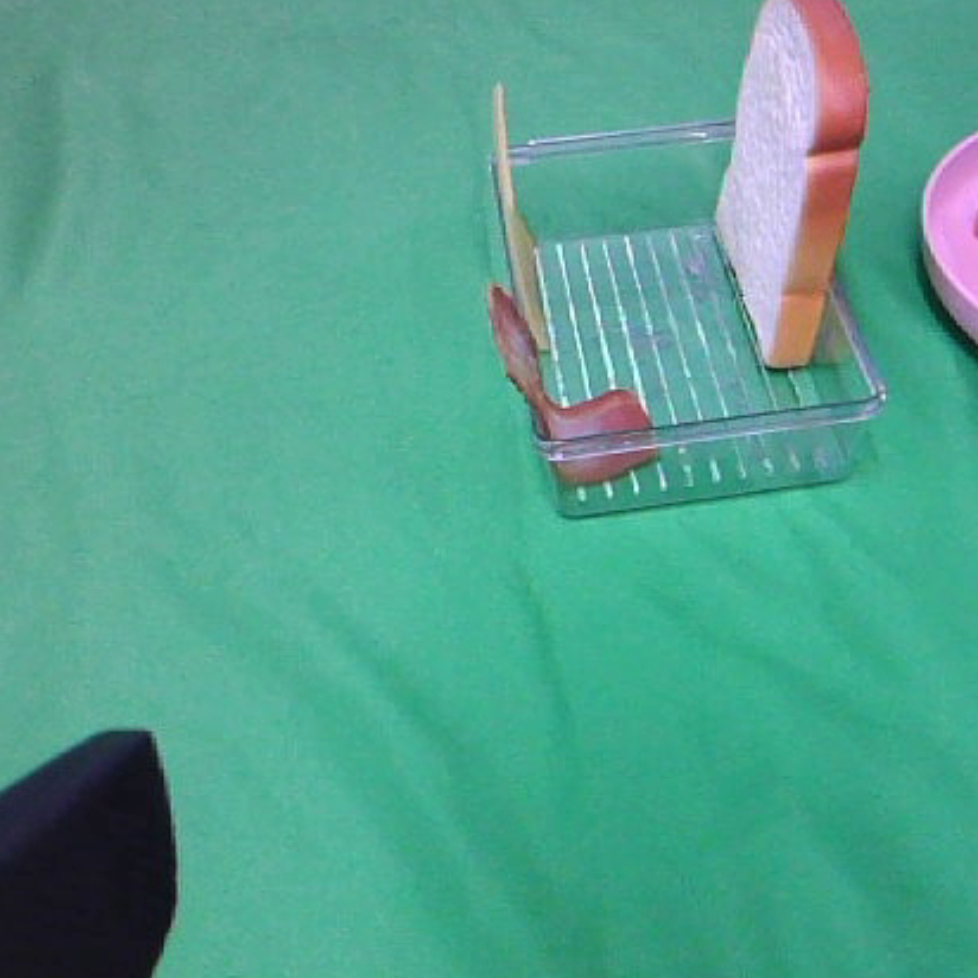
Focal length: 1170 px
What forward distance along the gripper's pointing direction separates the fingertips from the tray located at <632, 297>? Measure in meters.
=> 0.444 m more.
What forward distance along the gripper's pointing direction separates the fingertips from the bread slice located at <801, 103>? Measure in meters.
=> 0.365 m more.
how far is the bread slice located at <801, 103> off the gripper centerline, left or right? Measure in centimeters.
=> That's 6.7 cm right.
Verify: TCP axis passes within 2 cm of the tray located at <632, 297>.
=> no
